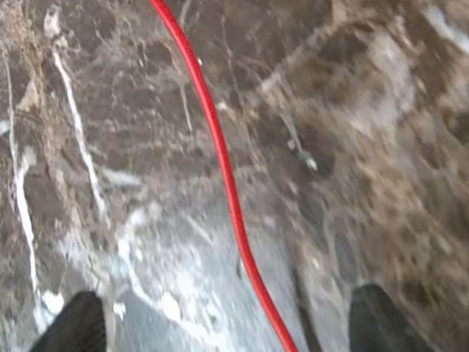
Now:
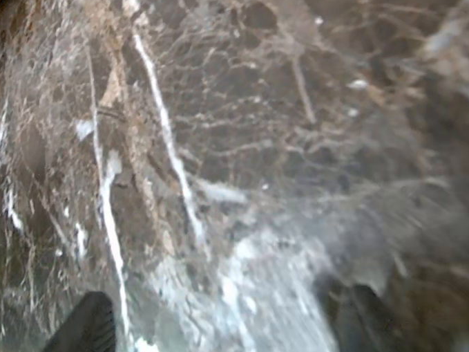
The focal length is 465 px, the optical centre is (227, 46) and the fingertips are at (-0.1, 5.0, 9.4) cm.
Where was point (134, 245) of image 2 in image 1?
[44, 221]
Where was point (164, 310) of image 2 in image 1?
[69, 268]
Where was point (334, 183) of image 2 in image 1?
[201, 170]
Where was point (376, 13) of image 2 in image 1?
[236, 61]
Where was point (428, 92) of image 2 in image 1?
[261, 114]
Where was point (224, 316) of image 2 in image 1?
[118, 266]
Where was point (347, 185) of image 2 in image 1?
[209, 171]
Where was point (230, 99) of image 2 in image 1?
[133, 111]
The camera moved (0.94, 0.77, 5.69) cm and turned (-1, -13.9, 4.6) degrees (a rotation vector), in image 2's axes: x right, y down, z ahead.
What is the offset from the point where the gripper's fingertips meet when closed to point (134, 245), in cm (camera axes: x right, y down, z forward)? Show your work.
In image 1: (44, 221)
Lens distortion: small
With the camera's turn undone = (44, 221) rotated by (1, 13.9, -4.6) degrees = (179, 211)
Shift in x = 179 - 134 = 45 px
Pixels from centre = 179 - 227 = -48 px
Depth = (focal length * move right - pixels from centre * move ahead) / shift = (465 * 0.94 - (-48) * 5.69) / 45 = (437.1 - (-273.12)) / 45 = 710.22 / 45 = 15.8 cm
Right of the camera ~ -3.2 cm
Down from the camera ~ 6.3 cm
Offset = (right, down, depth) - fingertips = (-3.2, 6.3, 15.8) - (-0.1, 5.0, 9.4) = (-3.1, 1.3, 6.4) cm
Between the fingers? no
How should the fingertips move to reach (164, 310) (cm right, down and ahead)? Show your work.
In image 1: (69, 268)
Lens distortion: small
With the camera's turn undone = (69, 268) rotated by (1, 13.9, -4.6) degrees = (205, 255)
Shift in y = 255 - 310 = -55 px
Pixels from centre = 255 - 46 = 209 px
Depth = (focal length * move down - pixels from centre * move ahead) / shift = (465 * 0.77 - 209 * 5.69) / (-55) = (358.05 - 1189.21) / (-55) = -831.16 / (-55) = 15.1 cm
Right of the camera ~ -2.1 cm
Down from the camera ~ 8.0 cm
Offset = (right, down, depth) - fingertips = (-2.1, 8.0, 15.1) - (-0.1, 5.0, 9.4) = (-2.0, 3.0, 5.7) cm
Between the fingers? no
